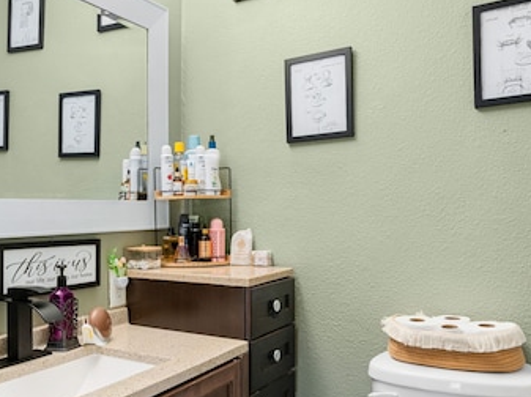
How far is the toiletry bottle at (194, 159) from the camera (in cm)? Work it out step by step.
Opposite edges: (196, 134), (190, 182)
Real size ≈ 18.2 cm
Size in pixels = sqrt((196 - 190)^2 + (182 - 134)^2) = 48 px
Focal length ≈ 510 px
Depth = focal length * real size / size in pixels = 510 * 18.2 / 48 = 193.4 cm
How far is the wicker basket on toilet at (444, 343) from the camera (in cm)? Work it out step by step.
Opposite edges: (382, 330), (526, 343)
Real size ≈ 39.3 cm
Size in pixels = sqrt((526 - 382)^2 + (343 - 330)^2) = 145 px
Depth = focal length * real size / size in pixels = 510 * 39.3 / 145 = 138.2 cm
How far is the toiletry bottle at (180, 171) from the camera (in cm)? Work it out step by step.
Opposite edges: (180, 140), (180, 195)
Real size ≈ 20.9 cm
Size in pixels = 195 - 140 = 55 px
Depth = focal length * real size / size in pixels = 510 * 20.9 / 55 = 193.8 cm
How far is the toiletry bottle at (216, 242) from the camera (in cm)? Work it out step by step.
Opposite edges: (216, 217), (220, 262)
Real size ≈ 17.5 cm
Size in pixels = sqrt((220 - 216)^2 + (262 - 217)^2) = 45 px
Depth = focal length * real size / size in pixels = 510 * 17.5 / 45 = 198.3 cm
